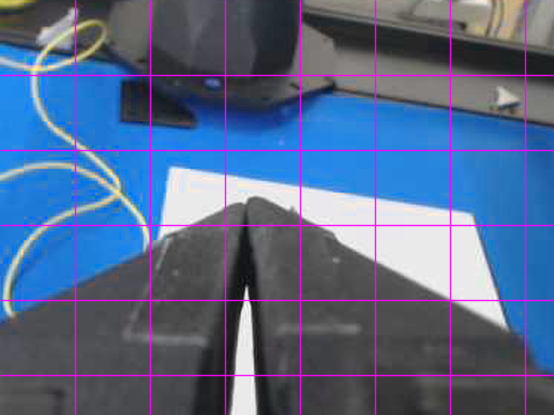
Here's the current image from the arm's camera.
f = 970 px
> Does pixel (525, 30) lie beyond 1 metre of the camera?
yep
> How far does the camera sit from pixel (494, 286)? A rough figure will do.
Its depth is about 0.64 metres.
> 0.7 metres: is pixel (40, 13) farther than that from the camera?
yep
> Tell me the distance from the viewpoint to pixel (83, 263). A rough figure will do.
Somewhere near 0.58 metres.
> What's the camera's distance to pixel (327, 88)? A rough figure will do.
Roughly 0.82 metres.
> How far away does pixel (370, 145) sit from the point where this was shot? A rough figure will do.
0.77 metres from the camera.
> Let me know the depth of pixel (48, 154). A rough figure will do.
The camera is 0.68 metres from pixel (48, 154).
